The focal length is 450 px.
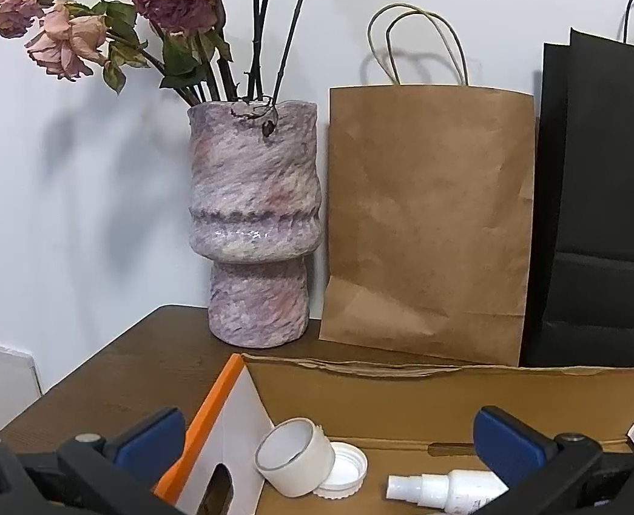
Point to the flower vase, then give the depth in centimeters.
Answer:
(253, 233), 40.5 centimeters

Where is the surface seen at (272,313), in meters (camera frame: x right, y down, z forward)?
(-0.045, 0.055, 0.446)

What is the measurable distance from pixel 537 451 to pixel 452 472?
0.169 meters

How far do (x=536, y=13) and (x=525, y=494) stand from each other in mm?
498

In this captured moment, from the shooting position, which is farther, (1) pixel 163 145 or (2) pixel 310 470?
(1) pixel 163 145

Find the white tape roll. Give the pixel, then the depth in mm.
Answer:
[295, 464], 239 mm

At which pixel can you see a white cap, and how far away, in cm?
(343, 469), 25.6 cm

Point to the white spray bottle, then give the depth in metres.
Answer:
(446, 489), 0.229 metres

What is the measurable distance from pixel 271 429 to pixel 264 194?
0.202 metres

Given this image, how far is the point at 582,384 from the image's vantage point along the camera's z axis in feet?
0.893

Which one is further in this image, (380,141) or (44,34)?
(380,141)

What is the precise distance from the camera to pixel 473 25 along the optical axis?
0.422 m

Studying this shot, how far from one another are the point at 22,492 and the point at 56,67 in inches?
14.19

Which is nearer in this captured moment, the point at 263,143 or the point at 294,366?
the point at 294,366

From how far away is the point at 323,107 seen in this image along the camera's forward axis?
482 mm

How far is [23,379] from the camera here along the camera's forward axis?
2.385 feet

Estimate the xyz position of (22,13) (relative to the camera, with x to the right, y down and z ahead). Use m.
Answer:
(-0.322, -0.277, 0.365)

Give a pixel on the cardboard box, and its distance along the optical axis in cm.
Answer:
(455,379), 28.3 cm

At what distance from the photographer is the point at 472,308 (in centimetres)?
41.8

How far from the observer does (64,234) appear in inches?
24.39

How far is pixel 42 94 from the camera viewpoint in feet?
1.870

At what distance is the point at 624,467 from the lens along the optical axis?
0.074 metres

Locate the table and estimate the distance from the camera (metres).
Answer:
(139,361), 0.423 metres
